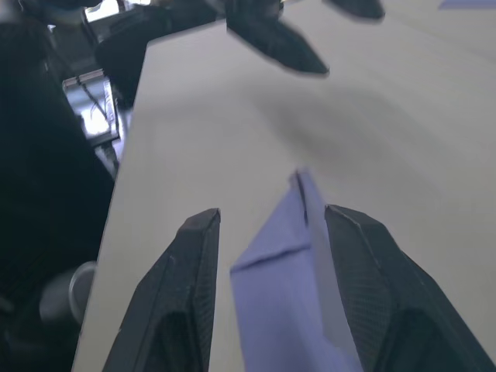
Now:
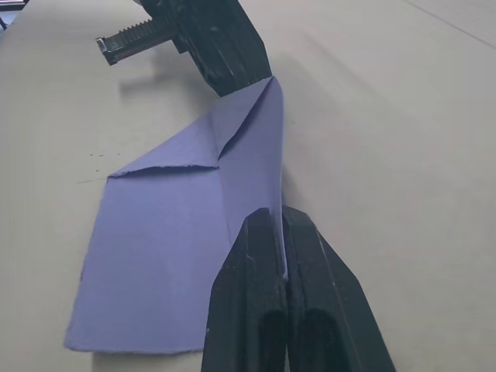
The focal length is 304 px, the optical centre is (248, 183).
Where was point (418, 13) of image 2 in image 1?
[463, 45]
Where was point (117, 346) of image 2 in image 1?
out of view
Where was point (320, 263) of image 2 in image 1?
on the gripper
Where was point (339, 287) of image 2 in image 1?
on the gripper
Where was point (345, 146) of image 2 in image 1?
[407, 223]
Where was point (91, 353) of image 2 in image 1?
out of view
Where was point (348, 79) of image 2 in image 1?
[401, 148]
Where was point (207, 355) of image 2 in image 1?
on the gripper
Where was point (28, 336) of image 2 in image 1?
out of view
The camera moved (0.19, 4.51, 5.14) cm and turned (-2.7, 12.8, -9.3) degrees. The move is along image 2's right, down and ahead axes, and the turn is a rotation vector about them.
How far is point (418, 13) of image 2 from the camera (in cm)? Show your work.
Match in image 1: (463, 45)
Lens distortion: small
Corrected for the turn = (463, 45) rotated by (2.7, -12.8, 9.3) degrees = (394, 74)
Parallax in y = 74 - 13 = 61 px
Pixels from centre = 74 - 183 = -109 px
Depth = (focal length × move down - pixels from centre × move ahead) / parallax = (304 × 4.51 - (-109) × 5.14) / 61 = (1371.04 - (-560.26)) / 61 = 1931.3 / 61 = 31.7 cm
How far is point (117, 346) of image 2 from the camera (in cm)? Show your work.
Match in image 1: out of view, so can't triangulate
Depth by eye ≈ 8.2 cm
